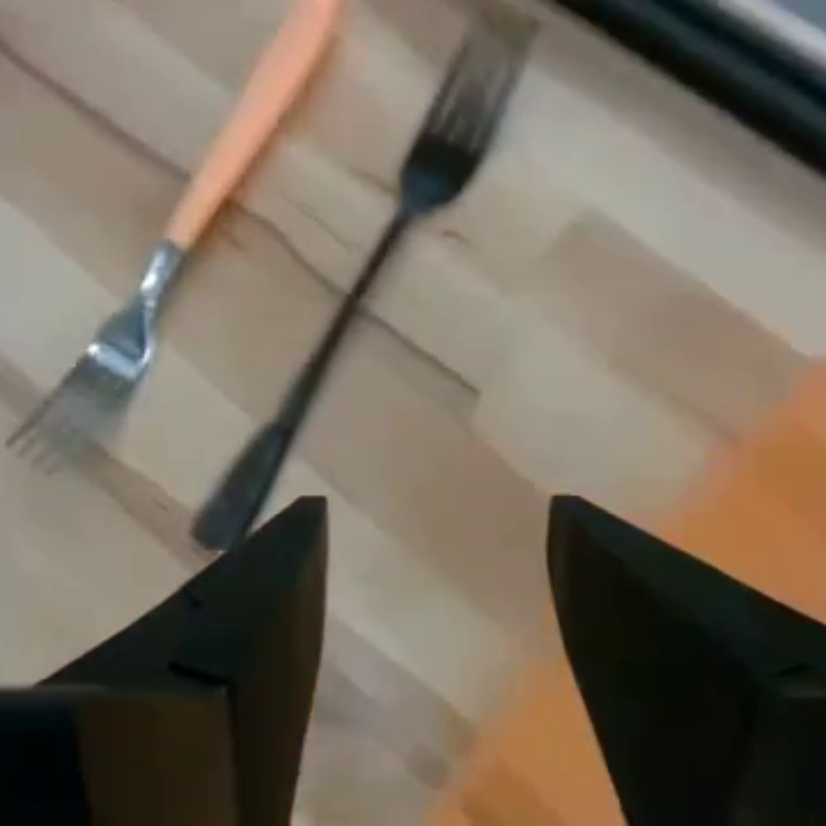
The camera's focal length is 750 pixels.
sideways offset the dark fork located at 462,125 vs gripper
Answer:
17 millimetres right.
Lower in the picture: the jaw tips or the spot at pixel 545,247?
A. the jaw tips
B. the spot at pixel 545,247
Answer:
A
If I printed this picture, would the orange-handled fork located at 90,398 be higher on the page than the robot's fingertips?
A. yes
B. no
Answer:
A
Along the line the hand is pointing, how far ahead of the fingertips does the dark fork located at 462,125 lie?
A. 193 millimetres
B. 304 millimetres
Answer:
A
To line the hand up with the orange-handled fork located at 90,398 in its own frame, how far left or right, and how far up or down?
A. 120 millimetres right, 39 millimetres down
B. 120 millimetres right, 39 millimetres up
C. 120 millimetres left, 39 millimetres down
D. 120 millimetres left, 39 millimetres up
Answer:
C
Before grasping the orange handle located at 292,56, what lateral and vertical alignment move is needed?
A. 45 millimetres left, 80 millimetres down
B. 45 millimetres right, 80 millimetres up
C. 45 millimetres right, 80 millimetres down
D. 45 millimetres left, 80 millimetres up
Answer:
D
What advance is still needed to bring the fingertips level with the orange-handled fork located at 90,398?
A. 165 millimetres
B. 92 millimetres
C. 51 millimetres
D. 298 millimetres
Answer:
A
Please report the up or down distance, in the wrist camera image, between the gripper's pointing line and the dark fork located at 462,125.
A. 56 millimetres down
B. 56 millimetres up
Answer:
B
